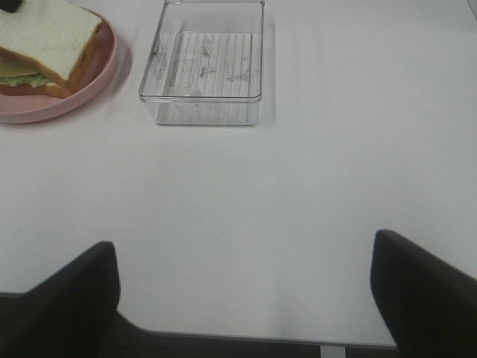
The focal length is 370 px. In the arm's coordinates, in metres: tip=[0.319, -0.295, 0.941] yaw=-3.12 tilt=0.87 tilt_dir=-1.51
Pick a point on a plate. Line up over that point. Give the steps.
Plate: pixel (39, 107)
Spot straight below the gripper: (242, 329)
Error right in the picture: about -0.223 m
Error up in the picture: about 0.227 m
Picture right, in the arm's axes = (cos(yaw), sin(yaw)) = (cos(-3.12), sin(-3.12)) = (-1.000, -0.022)
Picture up, in the arm's axes = (-sin(yaw), cos(yaw)) = (0.022, -1.000)
Move = error right * picture right + error up * picture up = -0.223 * (-1.000, -0.022) + 0.227 * (0.022, -1.000) = (0.228, -0.222) m
New position = tip + move = (0.319, -0.295) + (0.228, -0.222) = (0.547, -0.517) m
Distance to move = sqrt(0.228^2 + (-0.222)^2) = 0.318 m
Lined up before the move (within 0.02 m)? 0.318 >= 0.02, so no
